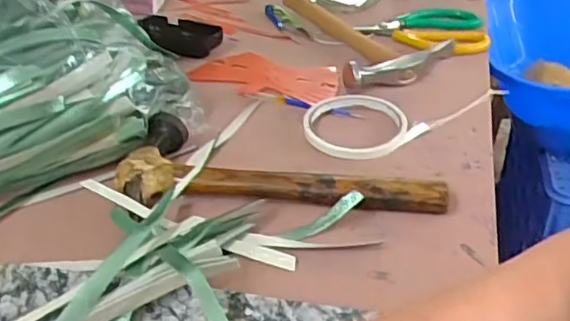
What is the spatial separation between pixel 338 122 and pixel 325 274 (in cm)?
19.9

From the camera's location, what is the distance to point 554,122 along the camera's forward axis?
999 millimetres

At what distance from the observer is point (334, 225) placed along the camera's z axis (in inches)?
16.41

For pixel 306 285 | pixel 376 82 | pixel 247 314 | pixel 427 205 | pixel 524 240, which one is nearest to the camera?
pixel 247 314

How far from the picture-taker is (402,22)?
718 millimetres

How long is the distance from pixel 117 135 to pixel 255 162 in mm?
112

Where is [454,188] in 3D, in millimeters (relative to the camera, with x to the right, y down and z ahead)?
(128, 21, 455)

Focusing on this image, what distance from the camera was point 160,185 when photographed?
0.44 metres

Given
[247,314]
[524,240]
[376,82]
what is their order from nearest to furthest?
[247,314] < [376,82] < [524,240]

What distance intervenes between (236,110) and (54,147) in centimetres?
18.6

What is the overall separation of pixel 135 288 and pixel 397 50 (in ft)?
1.46

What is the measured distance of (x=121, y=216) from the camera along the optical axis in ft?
1.30

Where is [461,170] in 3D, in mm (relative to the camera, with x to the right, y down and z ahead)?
(139, 8, 475)

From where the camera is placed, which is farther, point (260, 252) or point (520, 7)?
point (520, 7)

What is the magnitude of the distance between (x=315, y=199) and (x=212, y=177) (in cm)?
7.7

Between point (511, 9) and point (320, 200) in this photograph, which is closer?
point (320, 200)

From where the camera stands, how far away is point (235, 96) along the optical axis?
0.59m

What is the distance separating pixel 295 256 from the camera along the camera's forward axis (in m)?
0.39

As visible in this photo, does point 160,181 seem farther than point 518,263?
Yes

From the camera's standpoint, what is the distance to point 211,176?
0.44m

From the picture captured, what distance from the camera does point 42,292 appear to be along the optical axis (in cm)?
34.9

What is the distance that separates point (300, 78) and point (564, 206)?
576 mm

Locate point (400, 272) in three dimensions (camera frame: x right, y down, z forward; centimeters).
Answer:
(7.3, 7.0, 37.7)
